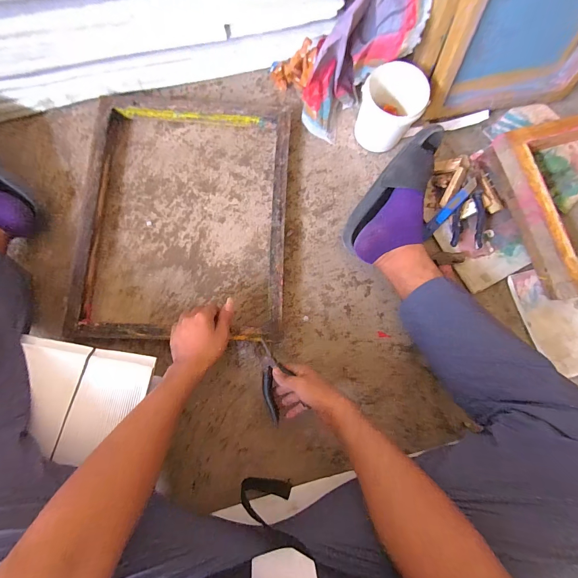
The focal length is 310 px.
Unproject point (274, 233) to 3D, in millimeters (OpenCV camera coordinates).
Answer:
(-29, -110, 614)

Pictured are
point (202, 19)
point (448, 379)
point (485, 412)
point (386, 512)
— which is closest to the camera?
point (386, 512)

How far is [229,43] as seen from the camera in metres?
0.630

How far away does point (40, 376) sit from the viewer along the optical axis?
45.5 centimetres

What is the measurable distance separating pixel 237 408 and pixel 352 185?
52.5 cm

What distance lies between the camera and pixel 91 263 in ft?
1.952

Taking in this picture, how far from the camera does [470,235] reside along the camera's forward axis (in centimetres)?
65.8

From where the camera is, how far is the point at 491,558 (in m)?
0.304

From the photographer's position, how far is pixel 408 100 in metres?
0.617

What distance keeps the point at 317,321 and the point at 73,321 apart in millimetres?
456

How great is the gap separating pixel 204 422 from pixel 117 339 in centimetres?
22.4

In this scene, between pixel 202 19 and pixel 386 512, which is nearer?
pixel 386 512

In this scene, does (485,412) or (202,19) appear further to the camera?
(202,19)

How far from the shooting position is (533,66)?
65.9cm

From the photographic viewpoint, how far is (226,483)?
1.840 ft

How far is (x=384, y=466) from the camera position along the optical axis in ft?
1.293

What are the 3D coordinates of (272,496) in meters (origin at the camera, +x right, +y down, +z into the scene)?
(-0.029, 0.359, 0.534)

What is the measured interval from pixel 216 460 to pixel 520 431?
48.4 cm

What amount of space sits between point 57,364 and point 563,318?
936mm

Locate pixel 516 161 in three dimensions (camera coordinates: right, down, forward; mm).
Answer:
(448, -252, 609)

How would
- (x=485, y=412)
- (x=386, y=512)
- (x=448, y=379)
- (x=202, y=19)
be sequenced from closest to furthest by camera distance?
(x=386, y=512) < (x=485, y=412) < (x=448, y=379) < (x=202, y=19)

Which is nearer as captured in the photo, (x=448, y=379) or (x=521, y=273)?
(x=448, y=379)

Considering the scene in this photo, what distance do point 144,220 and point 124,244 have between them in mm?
64
